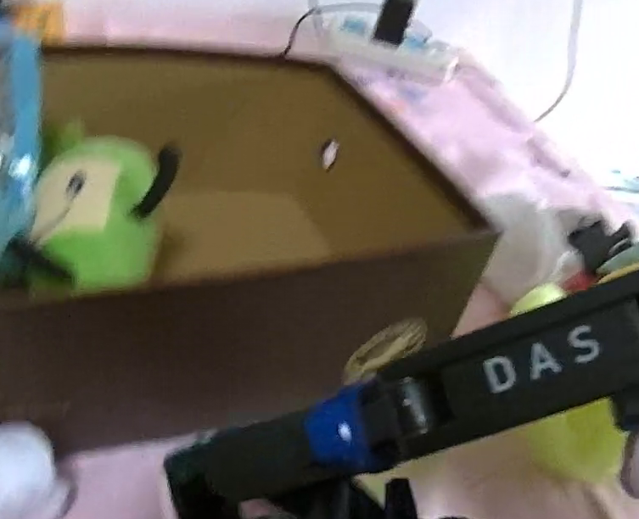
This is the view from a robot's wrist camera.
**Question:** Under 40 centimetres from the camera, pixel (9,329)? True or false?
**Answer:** True

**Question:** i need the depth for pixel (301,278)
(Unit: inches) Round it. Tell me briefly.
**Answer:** The estimated depth of pixel (301,278) from the camera is 9 inches.

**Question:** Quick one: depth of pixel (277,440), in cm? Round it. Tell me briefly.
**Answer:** In this image, the depth of pixel (277,440) is roughly 14 centimetres.

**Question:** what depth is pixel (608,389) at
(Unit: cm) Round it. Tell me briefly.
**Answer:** Pixel (608,389) has a depth from the camera of 9 centimetres.

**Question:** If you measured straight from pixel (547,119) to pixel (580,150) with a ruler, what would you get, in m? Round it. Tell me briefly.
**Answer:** The distance of pixel (547,119) from pixel (580,150) is about 0.14 metres.

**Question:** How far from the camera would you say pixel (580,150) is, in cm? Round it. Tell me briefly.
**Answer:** Looking through the camera, pixel (580,150) is about 118 centimetres away.

